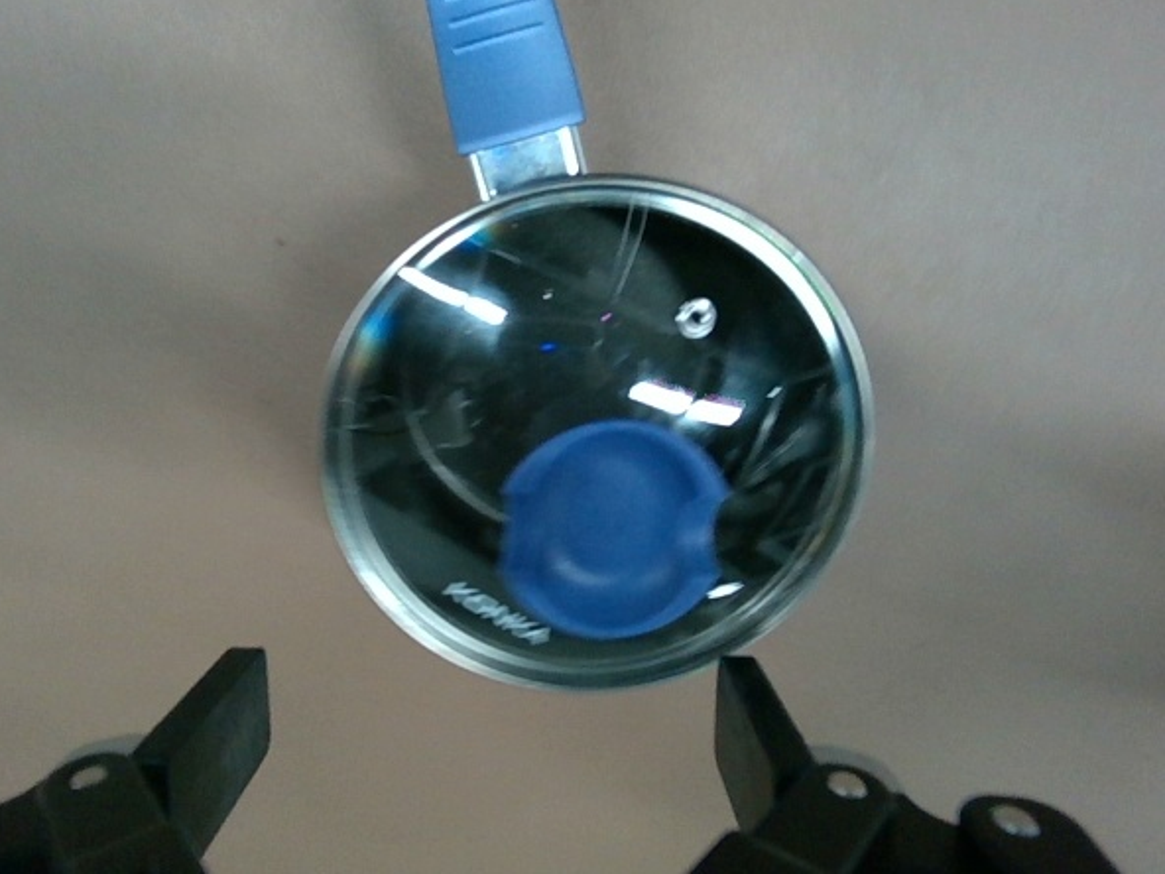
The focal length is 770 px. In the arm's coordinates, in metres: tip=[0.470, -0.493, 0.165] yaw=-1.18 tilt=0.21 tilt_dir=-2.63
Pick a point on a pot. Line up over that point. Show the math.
Pot: at (599, 428)
Spot straight below the gripper: (501, 519)
Error right in the picture ≈ 0.027 m
Error up in the picture ≈ 0.045 m
Picture right, in the arm's axes = (cos(yaw), sin(yaw)) = (cos(-1.18), sin(-1.18)) = (0.381, -0.925)
Picture up, in the arm's axes = (-sin(yaw), cos(yaw)) = (0.925, 0.381)
Move = error right × picture right + error up × picture up = 0.027 × (0.381, -0.925) + 0.045 × (0.925, 0.381) = (0.052, -0.008) m
New position = tip + move = (0.470, -0.493) + (0.052, -0.008) = (0.522, -0.501) m
Distance to move = √(0.052² + (-0.008)²) = 0.053 m
Lined up to begin with (within 0.02 m)? 0.053 ≥ 0.02, so no
